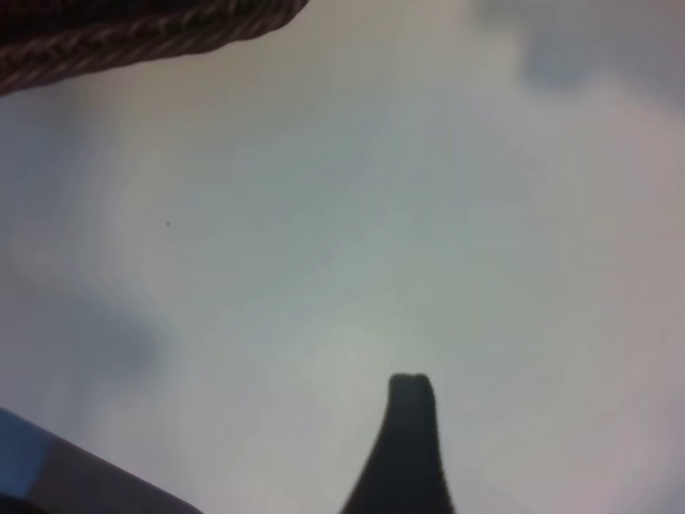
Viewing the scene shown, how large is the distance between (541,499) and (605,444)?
1.82 inches

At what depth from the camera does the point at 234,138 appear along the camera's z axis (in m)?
0.31

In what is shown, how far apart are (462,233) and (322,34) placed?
131 mm

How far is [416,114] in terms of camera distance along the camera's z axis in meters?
0.29

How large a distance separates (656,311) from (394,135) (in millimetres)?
165

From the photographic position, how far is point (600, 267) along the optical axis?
0.29 m

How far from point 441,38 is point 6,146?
0.26 m

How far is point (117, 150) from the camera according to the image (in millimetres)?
318

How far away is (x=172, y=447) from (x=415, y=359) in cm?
15.6

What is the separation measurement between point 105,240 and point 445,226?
0.20 metres

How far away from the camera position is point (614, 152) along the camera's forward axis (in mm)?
282

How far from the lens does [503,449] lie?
30.9cm

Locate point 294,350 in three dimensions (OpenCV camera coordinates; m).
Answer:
(-0.030, 0.061, 0.317)

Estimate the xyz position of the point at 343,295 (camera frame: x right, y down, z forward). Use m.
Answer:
(-0.002, 0.028, 0.310)

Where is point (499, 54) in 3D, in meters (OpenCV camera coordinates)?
(0.079, -0.099, 0.285)

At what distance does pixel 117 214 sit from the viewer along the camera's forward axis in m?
0.32

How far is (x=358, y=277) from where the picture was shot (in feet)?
1.01

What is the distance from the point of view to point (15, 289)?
337 mm
